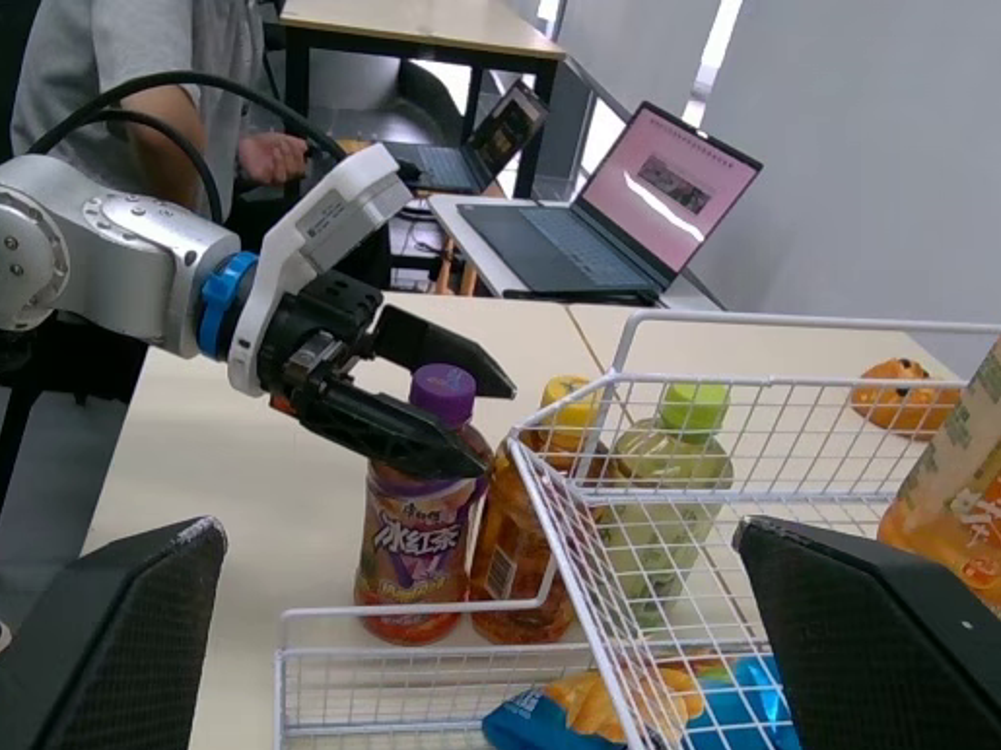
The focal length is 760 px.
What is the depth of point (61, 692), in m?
0.061
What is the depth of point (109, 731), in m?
0.067
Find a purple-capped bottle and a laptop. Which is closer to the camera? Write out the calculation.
Purple-capped bottle: pixel (414, 543), depth ≈ 35.4 cm
Laptop: pixel (665, 185), depth ≈ 114.4 cm
Compare the depths: 35.4 < 114.4
Closer to the camera: purple-capped bottle
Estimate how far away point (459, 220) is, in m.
1.212
